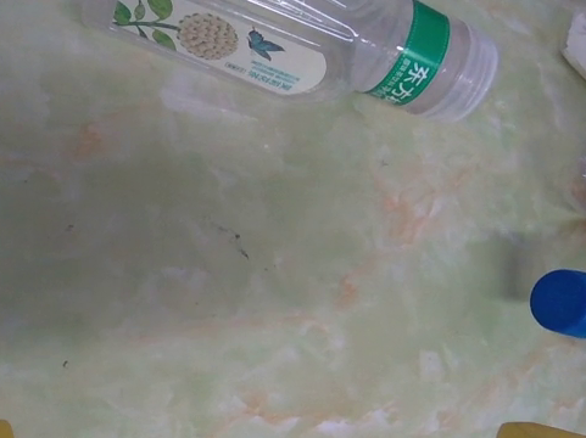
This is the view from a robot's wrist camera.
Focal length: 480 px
Question: In top-left-origin pixel coordinates, would checking whether the y of the blue cap located at (575, 305) is below the y of the green-labelled bottle located at (284, 38) numerically return true?
Answer: No

Question: Would denying that the blue cap located at (575, 305) is to the left of the green-labelled bottle located at (284, 38) be a mistake?
Answer: No

Question: From the camera's view, would pushing the green-labelled bottle located at (284, 38) on its right side make it slide toward the blue cap located at (575, 305)?
Answer: No

Question: If the photo were read like a map with north at the top, which of the green-labelled bottle located at (284, 38) or the blue cap located at (575, 305) would be further north?
Answer: The green-labelled bottle

